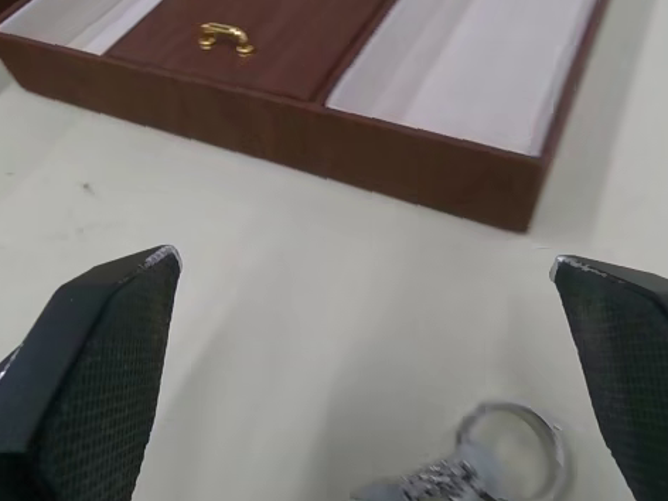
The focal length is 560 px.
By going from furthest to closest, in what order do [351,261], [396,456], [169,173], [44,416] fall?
1. [169,173]
2. [351,261]
3. [396,456]
4. [44,416]

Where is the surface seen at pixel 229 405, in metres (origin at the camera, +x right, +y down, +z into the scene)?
(-0.025, 0.037, 0.132)

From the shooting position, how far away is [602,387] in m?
0.089

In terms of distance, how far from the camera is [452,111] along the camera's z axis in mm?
184

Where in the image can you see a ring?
(463, 477)

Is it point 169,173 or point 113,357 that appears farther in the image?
point 169,173

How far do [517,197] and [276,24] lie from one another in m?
0.096

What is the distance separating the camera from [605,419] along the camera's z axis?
88mm

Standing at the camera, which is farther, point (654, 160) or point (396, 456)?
point (654, 160)

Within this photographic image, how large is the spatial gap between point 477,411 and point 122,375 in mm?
80

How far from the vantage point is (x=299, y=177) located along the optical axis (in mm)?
175

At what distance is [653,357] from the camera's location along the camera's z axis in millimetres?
75

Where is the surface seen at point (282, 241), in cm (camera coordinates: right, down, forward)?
(-1.5, -0.3, 16.1)

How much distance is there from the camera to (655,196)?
0.154 meters

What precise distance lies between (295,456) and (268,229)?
0.066 m

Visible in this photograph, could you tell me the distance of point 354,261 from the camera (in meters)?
0.153

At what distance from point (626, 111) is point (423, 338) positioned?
10.5cm

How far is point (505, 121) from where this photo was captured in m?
0.178
